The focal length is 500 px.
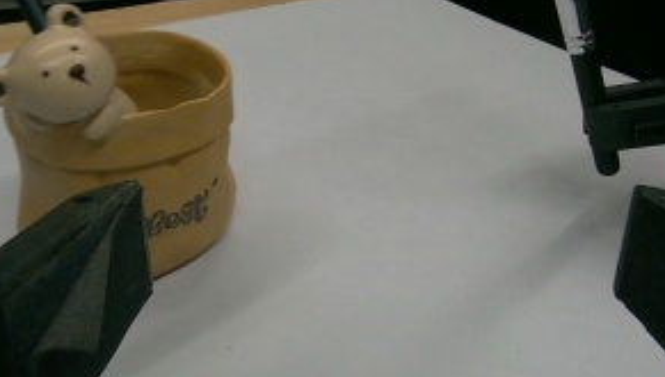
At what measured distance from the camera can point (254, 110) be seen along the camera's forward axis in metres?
0.317

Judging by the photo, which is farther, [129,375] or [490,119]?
[490,119]

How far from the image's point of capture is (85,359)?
7.2 cm

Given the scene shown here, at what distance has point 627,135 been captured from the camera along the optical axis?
0.238 m

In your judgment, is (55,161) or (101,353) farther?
(55,161)

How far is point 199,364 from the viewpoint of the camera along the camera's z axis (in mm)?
176

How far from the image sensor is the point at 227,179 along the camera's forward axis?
8.04 inches

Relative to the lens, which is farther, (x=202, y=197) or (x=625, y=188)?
(x=625, y=188)

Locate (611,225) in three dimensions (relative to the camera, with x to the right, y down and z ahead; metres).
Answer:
(0.155, 0.020, 0.275)

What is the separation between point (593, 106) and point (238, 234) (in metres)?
0.182

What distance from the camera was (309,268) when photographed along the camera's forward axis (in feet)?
0.717

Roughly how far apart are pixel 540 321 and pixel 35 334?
0.202 metres

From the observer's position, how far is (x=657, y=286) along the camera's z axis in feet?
0.272

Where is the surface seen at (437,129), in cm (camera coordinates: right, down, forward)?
(7.0, -4.0, 33.0)

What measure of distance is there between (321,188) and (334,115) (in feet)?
0.259

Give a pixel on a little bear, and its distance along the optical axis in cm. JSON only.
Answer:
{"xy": [65, 76], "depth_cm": 13.1}

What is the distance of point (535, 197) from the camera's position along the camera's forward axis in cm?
28.5

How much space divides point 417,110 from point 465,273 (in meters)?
0.150
